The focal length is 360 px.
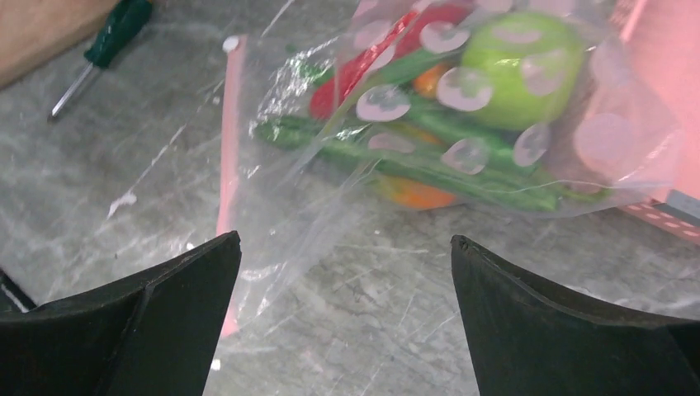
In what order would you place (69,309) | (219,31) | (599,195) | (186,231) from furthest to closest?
(219,31) > (186,231) > (599,195) > (69,309)

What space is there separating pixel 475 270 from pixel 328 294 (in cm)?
21.5

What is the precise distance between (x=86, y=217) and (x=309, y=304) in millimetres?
234

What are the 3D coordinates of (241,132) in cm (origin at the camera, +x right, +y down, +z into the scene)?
(-11.0, -6.1, 34.3)

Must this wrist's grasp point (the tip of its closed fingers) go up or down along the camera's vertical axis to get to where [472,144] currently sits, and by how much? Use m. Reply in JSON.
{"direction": "up", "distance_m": 0.045}

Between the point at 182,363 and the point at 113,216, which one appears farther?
the point at 113,216

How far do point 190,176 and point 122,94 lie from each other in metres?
0.12

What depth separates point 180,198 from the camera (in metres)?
0.34

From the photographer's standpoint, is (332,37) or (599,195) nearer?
(599,195)

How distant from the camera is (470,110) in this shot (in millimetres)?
177

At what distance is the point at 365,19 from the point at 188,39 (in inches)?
8.70

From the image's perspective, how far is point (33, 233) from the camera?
1.128 feet

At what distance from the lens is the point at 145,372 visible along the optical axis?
0.08 m

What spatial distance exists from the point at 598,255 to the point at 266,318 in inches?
11.36

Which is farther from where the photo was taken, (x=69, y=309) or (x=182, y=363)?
(x=182, y=363)

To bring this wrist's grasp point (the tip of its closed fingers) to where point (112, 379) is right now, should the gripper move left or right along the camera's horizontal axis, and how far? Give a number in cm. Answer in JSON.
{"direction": "left", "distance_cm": 4.5}

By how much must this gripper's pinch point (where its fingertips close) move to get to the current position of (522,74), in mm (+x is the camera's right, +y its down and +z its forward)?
(90, -81, 33)

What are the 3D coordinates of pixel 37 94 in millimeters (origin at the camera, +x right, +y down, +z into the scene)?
(-331, -106, 368)

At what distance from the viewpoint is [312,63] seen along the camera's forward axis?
0.35 meters

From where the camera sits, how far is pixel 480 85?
0.18 m

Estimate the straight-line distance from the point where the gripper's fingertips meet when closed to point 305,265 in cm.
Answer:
17.6

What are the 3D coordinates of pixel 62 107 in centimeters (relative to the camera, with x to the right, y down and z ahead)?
(-30.1, -9.1, 36.2)

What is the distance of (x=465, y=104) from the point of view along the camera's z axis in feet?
0.58

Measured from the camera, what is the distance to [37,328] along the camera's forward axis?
0.06m

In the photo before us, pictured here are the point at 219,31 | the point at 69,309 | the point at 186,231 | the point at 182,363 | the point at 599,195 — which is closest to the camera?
the point at 69,309

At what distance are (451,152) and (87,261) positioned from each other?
1.140ft

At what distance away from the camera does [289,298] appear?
0.31 metres
